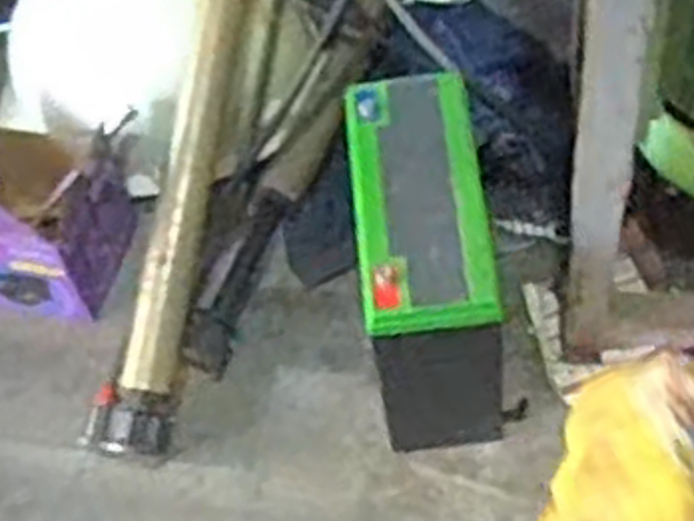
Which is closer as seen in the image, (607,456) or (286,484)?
(607,456)

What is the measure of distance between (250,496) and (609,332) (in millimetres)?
265

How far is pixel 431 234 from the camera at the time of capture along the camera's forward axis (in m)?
0.71

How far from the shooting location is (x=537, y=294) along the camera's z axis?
0.87 meters

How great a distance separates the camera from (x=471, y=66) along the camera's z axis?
3.003ft

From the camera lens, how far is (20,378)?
0.87 metres

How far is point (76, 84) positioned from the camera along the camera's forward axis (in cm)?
92.0

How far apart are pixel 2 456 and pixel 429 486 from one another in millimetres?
290

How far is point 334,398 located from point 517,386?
0.425 ft

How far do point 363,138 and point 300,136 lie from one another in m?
0.18

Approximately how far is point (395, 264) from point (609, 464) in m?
0.35

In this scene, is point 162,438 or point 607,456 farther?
point 162,438

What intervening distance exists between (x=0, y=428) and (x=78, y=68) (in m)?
0.27

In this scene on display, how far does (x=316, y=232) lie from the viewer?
2.961ft

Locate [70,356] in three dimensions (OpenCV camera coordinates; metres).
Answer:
(-0.194, 0.068, 0.872)

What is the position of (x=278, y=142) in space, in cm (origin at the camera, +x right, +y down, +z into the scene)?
(-5.1, -8.7, 92.0)

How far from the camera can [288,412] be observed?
0.83 meters

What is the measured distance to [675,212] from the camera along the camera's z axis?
2.826 ft

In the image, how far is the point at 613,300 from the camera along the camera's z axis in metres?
0.81

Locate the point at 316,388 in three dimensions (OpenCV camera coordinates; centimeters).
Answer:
(-2.1, 8.8, 84.1)
